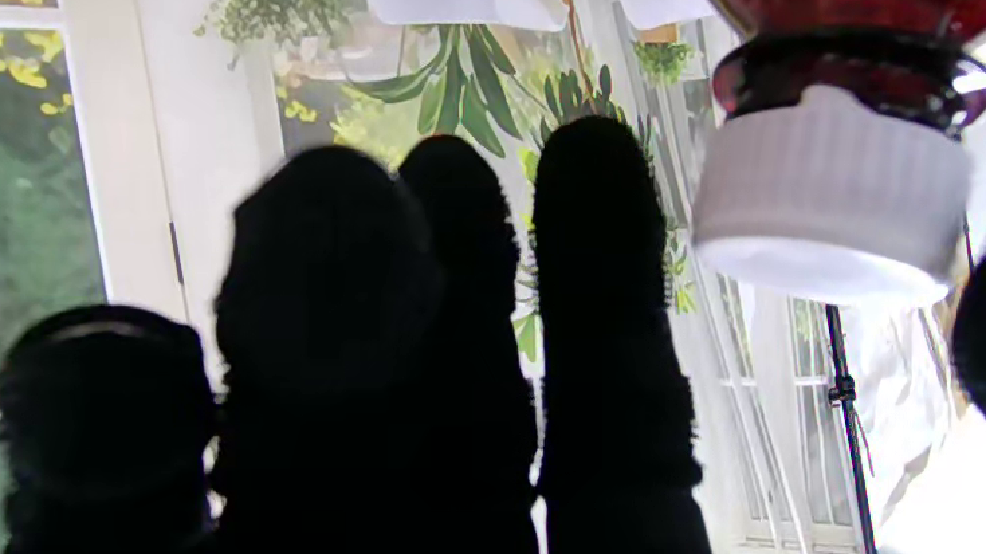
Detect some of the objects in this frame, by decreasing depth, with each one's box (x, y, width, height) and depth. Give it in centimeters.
- green potted plant: [633, 42, 62, 44]; 93.9 cm
- green potted plant: [353, 24, 168, 133]; 64.4 cm

